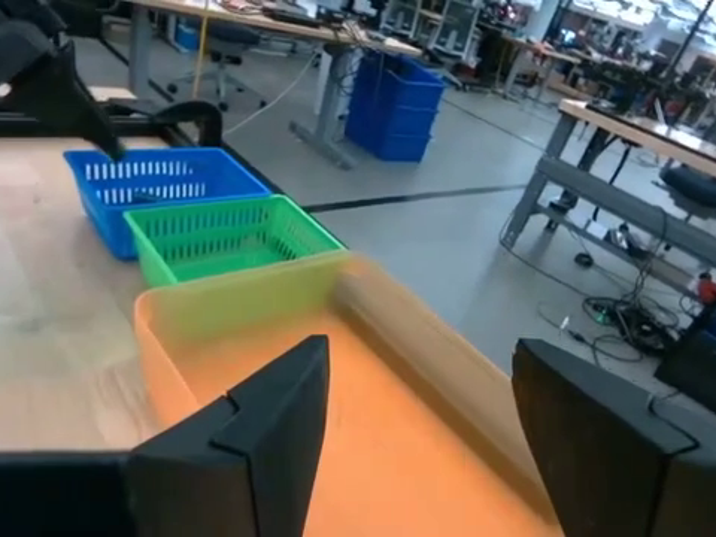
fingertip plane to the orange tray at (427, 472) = 0.156 m.
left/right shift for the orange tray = 0.025 m to the right.
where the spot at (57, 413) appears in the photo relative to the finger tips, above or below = Below.
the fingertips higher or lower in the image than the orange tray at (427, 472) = Higher.
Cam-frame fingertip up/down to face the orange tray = Down.
